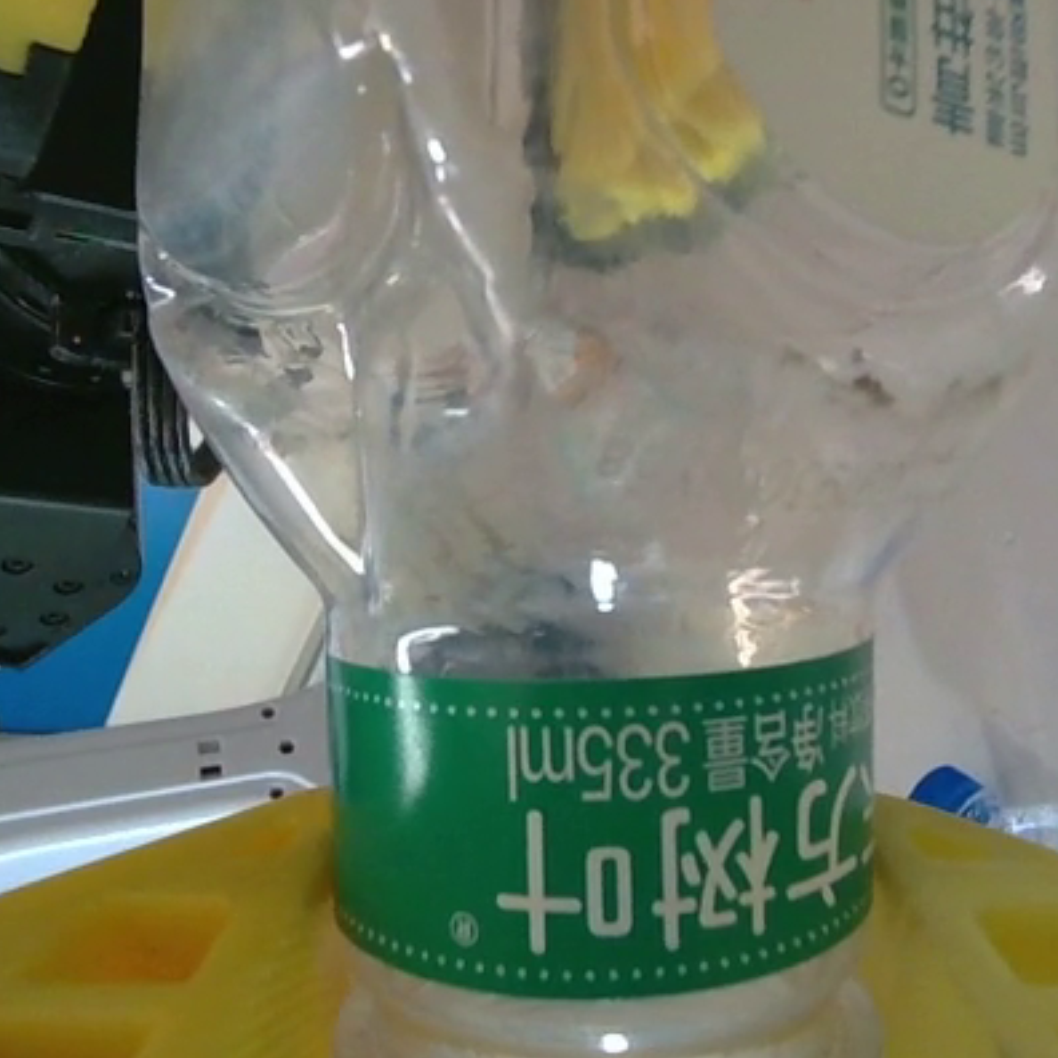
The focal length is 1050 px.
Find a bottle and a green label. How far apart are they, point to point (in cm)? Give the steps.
Bottle: at (605, 169), depth ≈ 7.6 cm
Green label: at (639, 837), depth ≈ 7.2 cm
Offset across the image ≈ 4.7 cm
Depth offset = 7.6 - 7.2 = 0.4 cm
Total distance = √(offset across the image² + depth offset²) = √(4.7² + 0.4²) = 4.7 cm
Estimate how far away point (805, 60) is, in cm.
8.1
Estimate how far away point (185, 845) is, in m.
0.079
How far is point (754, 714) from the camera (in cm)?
7.4
